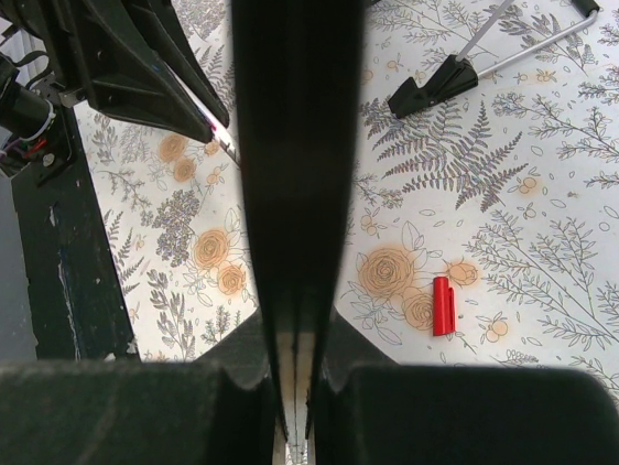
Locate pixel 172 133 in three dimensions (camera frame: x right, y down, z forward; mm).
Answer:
(-157, -113, 493)

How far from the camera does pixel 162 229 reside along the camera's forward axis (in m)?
0.446

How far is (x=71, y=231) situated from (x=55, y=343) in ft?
0.427

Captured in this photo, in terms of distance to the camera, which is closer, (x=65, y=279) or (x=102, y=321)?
(x=102, y=321)

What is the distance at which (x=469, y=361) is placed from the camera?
0.957 feet

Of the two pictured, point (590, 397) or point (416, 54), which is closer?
point (590, 397)

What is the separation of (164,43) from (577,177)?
291mm

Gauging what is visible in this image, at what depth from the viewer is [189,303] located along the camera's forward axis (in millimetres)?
399

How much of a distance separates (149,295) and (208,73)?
26.6cm

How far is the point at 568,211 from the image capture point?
30.1 centimetres

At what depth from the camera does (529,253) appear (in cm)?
30.1

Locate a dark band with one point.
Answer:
(293, 129)

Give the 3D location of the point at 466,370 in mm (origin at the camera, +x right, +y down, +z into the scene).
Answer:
(12, 11, 34)

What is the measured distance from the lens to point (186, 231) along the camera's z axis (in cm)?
43.2

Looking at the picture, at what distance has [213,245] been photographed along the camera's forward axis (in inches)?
16.25

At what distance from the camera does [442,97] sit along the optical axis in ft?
1.193

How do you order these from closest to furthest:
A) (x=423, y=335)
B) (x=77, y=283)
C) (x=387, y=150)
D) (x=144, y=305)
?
(x=423, y=335), (x=387, y=150), (x=144, y=305), (x=77, y=283)

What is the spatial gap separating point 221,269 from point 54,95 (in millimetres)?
436
